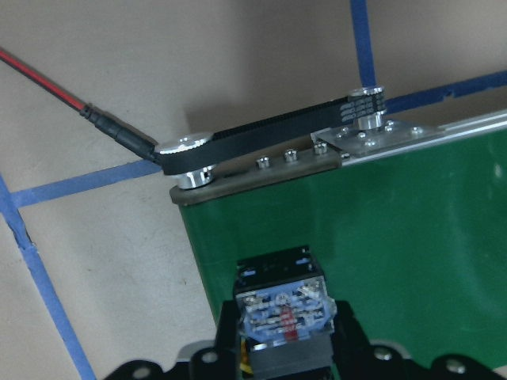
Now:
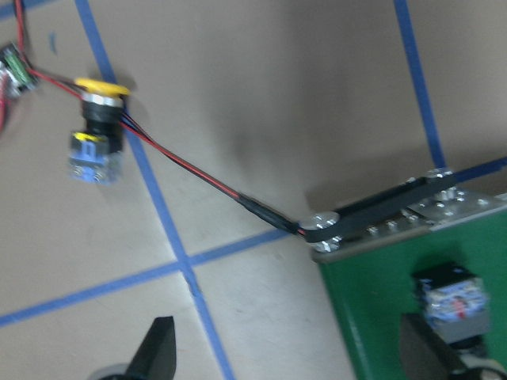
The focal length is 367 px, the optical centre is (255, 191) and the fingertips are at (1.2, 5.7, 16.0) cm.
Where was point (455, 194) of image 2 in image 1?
[382, 120]
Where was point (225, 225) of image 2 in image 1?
[68, 150]
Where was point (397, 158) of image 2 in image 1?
[313, 73]
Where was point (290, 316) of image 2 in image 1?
[161, 276]
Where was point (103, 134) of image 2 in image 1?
out of view
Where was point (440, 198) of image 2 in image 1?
[362, 126]
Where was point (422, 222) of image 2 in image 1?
[332, 154]
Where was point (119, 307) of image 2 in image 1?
out of view
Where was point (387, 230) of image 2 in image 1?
[283, 163]
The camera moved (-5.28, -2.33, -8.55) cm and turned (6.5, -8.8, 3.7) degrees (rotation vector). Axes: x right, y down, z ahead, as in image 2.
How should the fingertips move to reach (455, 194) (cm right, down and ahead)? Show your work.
Match in image 1: (382, 120)
Lens distortion: small
Corrected for the turn = (382, 120) rotated by (-6.5, 8.8, -3.7) degrees = (442, 149)
Shift in y = 149 - 194 = -45 px
Pixels from centre = 149 - 191 = -42 px
Depth = (focal length × move down - pixels from centre × move ahead) / shift = (367 × (-2.33) - (-42) × (-8.55)) / (-45) = (-855.11 - 359.1) / (-45) = -1214.21 / (-45) = 27.0 cm
Right of the camera = (x - centre x) × depth / focal length = (455 - 255) × 27.0 / 367 = 14.7 cm
Down from the camera = (y - centre y) × depth / focal length = (194 - 191) × 27.0 / 367 = 0.2 cm
From the fingertips = (right, down, depth) - fingertips = (14.7, 0.2, 27.0) - (1.2, 5.7, 16.0) = (13.5, -5.5, 11.0) cm
If I closed now, would that point be between the fingertips? no
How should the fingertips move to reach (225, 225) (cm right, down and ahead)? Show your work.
Match in image 1: (68, 150)
Lens distortion: small
Corrected for the turn = (68, 150) rotated by (-6.5, 8.8, -3.7) degrees = (134, 203)
Shift in x = 134 - 225 = -91 px
Pixels from centre = 134 - 255 = -121 px
Depth = (focal length × move right - pixels from centre × move ahead) / shift = (367 × (-5.28) - (-121) × (-8.55)) / (-91) = (-1937.76 - 1034.55) / (-91) = -2972.31 / (-91) = 32.7 cm
Right of the camera = (x - centre x) × depth / focal length = (225 - 255) × 32.7 / 367 = -2.7 cm
Down from the camera = (y - centre y) × depth / focal length = (225 - 191) × 32.7 / 367 = 3.0 cm
From the fingertips = (right, down, depth) - fingertips = (-2.7, 3.0, 32.7) - (1.2, 5.7, 16.0) = (-3.9, -2.7, 16.7) cm
If I closed now, would that point be between the fingertips? no
